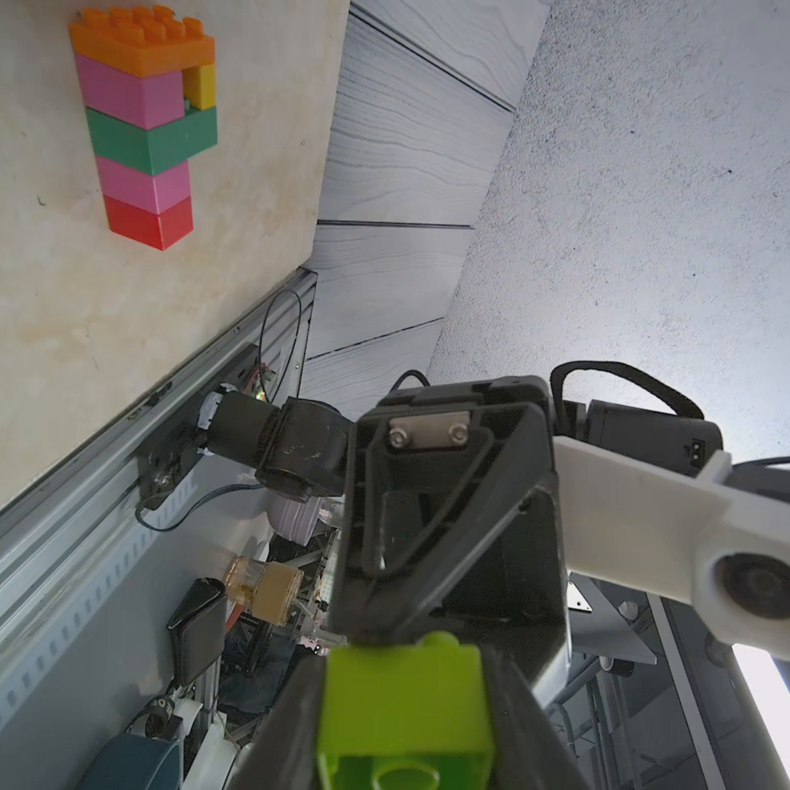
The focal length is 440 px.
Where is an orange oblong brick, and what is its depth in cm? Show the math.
Pixel: (143, 42)
Opposite edges: (72, 45), (212, 38)
Size in the image = √((212 - 72)² + (45 - 38)²) = 140 px
Physical size ≈ 6.8 cm
Depth = focal length × physical size / size in the image = 440 × 6.8 / 140 = 21.4 cm
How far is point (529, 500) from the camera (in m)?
0.14
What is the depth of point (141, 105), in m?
0.20
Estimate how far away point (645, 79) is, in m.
0.53
